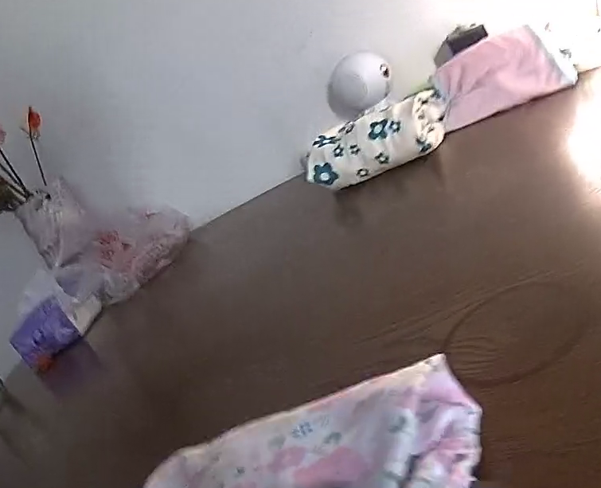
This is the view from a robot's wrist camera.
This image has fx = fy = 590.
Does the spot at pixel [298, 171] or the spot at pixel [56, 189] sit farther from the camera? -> The spot at pixel [56, 189]
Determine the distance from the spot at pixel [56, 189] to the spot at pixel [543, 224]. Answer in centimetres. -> 104.2 centimetres
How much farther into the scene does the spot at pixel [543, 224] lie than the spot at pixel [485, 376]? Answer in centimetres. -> 10.1 centimetres
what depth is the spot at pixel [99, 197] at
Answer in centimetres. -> 118.7 centimetres
